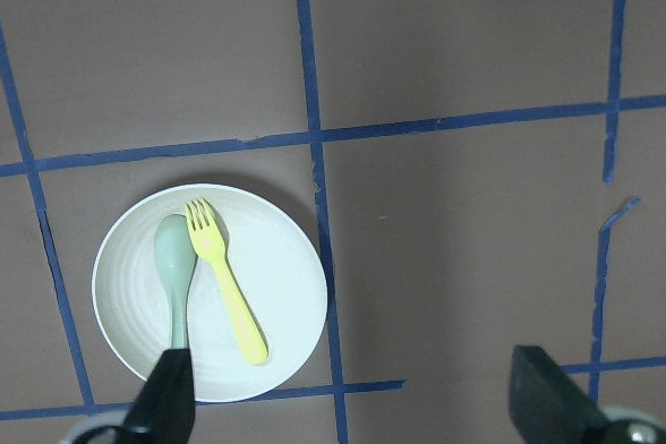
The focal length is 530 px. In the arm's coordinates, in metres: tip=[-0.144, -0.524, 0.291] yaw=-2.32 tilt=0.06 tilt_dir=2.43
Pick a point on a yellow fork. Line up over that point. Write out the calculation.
Yellow fork: pixel (225, 290)
Going straight down, the gripper lands at: (333, 183)
Offset right in the image ≈ -0.095 m
Offset up in the image ≈ -0.089 m
Image right, in the arm's axes = (cos(yaw), sin(yaw)) = (cos(-2.32), sin(-2.32)) = (-0.681, -0.732)
Image up, in the arm's axes = (-sin(yaw), cos(yaw)) = (0.732, -0.681)
Move = offset right · image right + offset up · image up = -0.095 · (-0.681, -0.732) + (-0.089) · (0.732, -0.681) = (0.000, 0.130) m
Target = tip + move = (-0.144, -0.524) + (0.000, 0.130) = (-0.144, -0.394) m
Length of the move = √(0.000² + 0.130²) = 0.130 m
Lined up already (within 0.02 m)? 0.130 ≥ 0.02, so no
